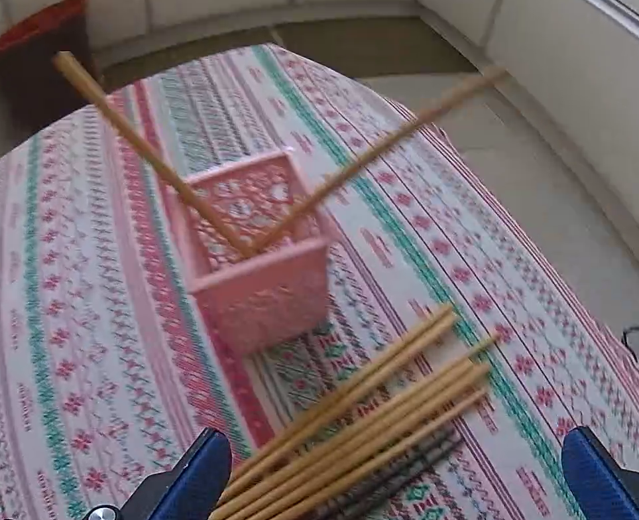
depth to pixel (309, 455): 229 mm
d(pixel (123, 167), the bench at pixel (68, 311)): 157 mm
closer one (the pink openwork basket at pixel (260, 284), the bench at pixel (68, 311)): the pink openwork basket
farther from lens, pixel (176, 82) or pixel (272, 513): pixel (176, 82)
sensor-to-pixel (251, 445) distance: 236 mm
farther one between pixel (123, 167) and pixel (575, 115): pixel (575, 115)
pixel (571, 58) depth value: 648 mm
